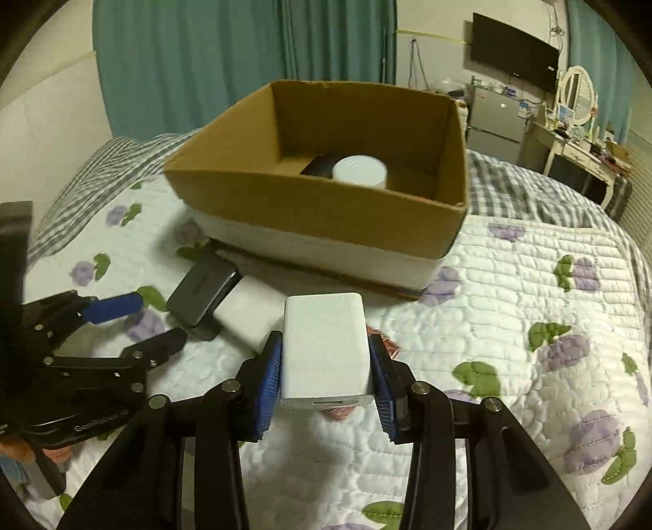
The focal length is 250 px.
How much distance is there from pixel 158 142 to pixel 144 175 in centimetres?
30.8

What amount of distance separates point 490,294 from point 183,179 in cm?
26.6

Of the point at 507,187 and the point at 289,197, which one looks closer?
the point at 289,197

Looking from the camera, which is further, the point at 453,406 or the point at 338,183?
the point at 338,183

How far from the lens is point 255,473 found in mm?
121

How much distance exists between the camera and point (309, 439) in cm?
13.5

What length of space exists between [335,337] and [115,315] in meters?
0.181

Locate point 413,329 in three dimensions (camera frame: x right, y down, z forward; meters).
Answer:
(0.066, 0.042, 0.179)

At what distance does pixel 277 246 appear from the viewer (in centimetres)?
18.8

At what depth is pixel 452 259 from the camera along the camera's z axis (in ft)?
0.695

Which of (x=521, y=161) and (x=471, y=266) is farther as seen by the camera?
(x=521, y=161)

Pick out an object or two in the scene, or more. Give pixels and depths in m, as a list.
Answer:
- cardboard box (326,203): 0.135 m

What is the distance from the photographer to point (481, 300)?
0.183 metres

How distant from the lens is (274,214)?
0.517 feet

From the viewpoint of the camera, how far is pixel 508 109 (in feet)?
3.264

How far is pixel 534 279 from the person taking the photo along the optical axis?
182mm

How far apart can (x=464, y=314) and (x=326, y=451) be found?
14.5cm

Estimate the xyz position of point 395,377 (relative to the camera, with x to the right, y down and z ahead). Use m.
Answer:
(0.025, 0.037, 0.081)
